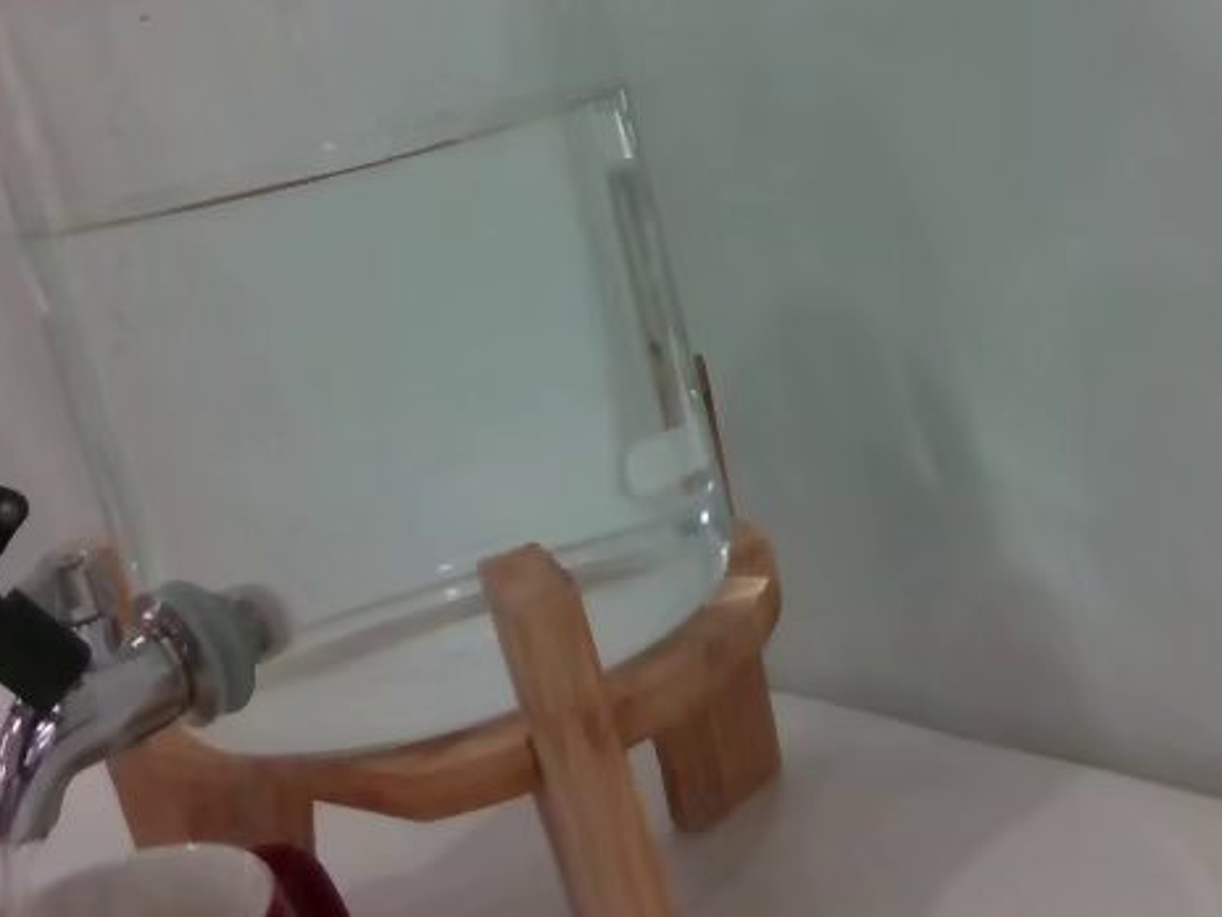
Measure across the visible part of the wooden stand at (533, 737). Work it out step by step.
Real size ≈ 19.3 cm
Edge pixels: (115, 783), (769, 712)
Size in the image = sqrt((769 - 115)^2 + (783 - 712)^2) = 658 px
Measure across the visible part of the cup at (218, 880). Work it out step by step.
Real size ≈ 6.4 cm
Edge pixels: (56, 880), (327, 880)
Size in the image = 327 - 56 = 271 px
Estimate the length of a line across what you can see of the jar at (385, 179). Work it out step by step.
Real size ≈ 14.0 cm
Edge pixels: (42, 300), (626, 95)
Size in the image = sqrt((626 - 42)^2 + (300 - 95)^2) = 619 px
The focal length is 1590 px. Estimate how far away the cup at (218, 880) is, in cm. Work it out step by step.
Depth = focal length * real size / size in the image = 1590 * 6.4 / 271 = 37.5 cm
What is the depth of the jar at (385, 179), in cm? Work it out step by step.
Depth = focal length * real size / size in the image = 1590 * 14.0 / 619 = 36.0 cm
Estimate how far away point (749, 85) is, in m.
0.505
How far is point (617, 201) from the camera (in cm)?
37.6
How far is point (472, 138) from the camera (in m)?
0.349
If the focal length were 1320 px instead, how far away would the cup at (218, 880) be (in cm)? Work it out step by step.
Depth = focal length * real size / size in the image = 1320 * 6.4 / 271 = 31.2 cm
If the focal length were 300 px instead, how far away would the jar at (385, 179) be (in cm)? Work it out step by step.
Depth = focal length * real size / size in the image = 300 * 14.0 / 619 = 6.8 cm
